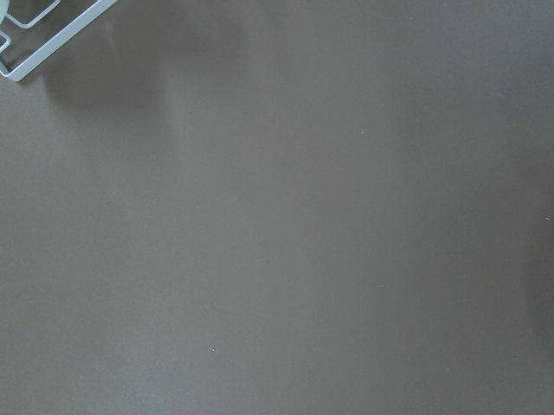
Give the depth of pixel (x=220, y=208) relative to the camera. No need to be exact. Answer: 14 in
How much distance separates the camera from pixel (x=159, y=399)? No need to be exact. Answer: 14 in
depth of pixel (x=5, y=191)
No need to be exact. Answer: 15 in
Depth estimate for pixel (x=520, y=255), please. No need to be exact. Answer: 14 in
Give the depth of pixel (x=153, y=318) relative to the camera. No need to be exact. Answer: 14 in
How far back from the lens is pixel (x=406, y=72)? No need to be exact. Answer: 14 in
